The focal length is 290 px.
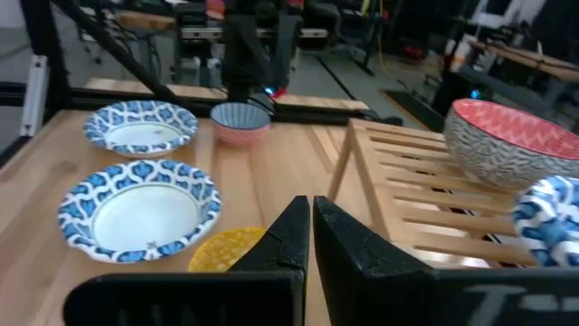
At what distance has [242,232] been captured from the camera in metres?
0.34

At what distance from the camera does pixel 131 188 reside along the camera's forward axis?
42.6 cm

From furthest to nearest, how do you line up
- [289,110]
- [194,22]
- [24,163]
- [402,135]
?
1. [289,110]
2. [24,163]
3. [402,135]
4. [194,22]

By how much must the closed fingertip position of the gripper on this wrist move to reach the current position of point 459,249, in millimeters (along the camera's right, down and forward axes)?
(113, 45, 107)

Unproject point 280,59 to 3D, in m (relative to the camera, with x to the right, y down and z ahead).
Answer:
(-0.011, -0.108, 0.307)

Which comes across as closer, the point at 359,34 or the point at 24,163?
the point at 24,163

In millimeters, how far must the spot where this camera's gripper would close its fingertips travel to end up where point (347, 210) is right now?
395

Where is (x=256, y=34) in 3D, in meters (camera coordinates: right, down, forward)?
(-0.037, -0.136, 0.313)

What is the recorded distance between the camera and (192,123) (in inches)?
23.11

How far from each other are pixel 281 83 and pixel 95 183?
0.29 metres

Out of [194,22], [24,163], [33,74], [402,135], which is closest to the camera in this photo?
[194,22]

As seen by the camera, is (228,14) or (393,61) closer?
(228,14)

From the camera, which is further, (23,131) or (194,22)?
(23,131)

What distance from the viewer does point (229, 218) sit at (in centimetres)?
43.3

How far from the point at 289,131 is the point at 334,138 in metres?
0.11

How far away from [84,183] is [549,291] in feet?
1.49

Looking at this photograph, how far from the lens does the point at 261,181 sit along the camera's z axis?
520mm

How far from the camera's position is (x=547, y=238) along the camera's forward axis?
0.16 m

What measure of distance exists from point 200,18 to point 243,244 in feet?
0.82

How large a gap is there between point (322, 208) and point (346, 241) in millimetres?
22

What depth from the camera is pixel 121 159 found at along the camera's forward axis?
50.9cm

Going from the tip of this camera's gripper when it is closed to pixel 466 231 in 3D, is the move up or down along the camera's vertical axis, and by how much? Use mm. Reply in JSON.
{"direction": "down", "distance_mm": 37}

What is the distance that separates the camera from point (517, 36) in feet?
12.22

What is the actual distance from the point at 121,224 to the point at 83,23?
16.69 inches

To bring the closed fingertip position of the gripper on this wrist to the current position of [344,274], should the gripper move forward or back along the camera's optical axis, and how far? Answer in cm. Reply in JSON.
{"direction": "back", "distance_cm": 3.8}

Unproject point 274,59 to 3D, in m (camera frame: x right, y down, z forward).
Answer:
(-0.018, -0.109, 0.309)

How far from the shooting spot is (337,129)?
2.493 feet
